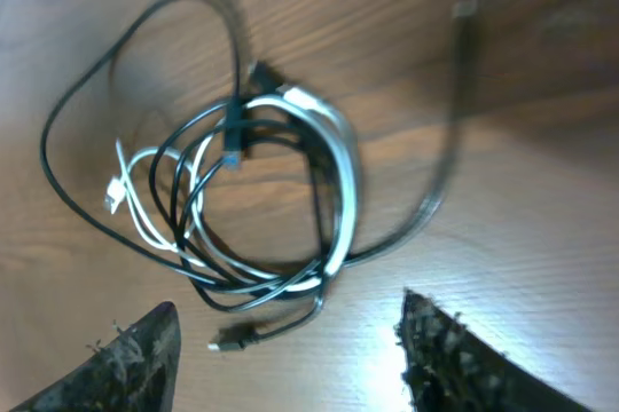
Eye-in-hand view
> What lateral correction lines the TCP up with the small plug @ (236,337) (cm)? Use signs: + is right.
-3.1
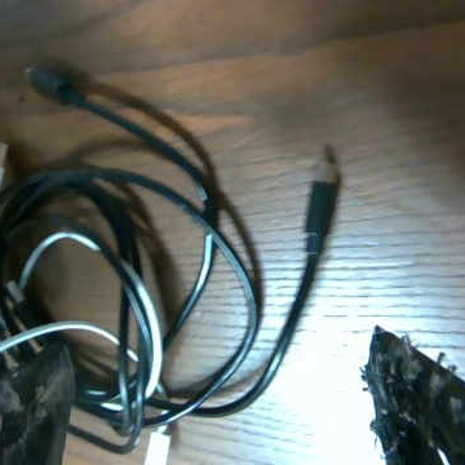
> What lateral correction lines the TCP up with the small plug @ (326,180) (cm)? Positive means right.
+4.1
